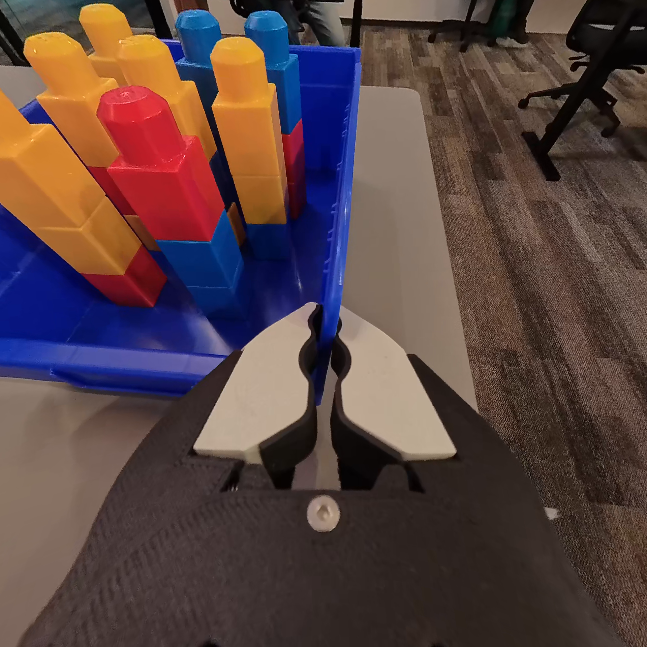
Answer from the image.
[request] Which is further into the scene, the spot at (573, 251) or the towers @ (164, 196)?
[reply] The spot at (573, 251)
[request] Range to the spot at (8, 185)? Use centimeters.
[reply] About 13.1 cm
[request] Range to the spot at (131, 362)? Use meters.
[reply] About 0.137 m
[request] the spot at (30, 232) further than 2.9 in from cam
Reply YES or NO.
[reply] YES
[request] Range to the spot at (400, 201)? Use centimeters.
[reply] About 29.3 cm
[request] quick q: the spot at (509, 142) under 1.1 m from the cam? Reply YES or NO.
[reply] NO
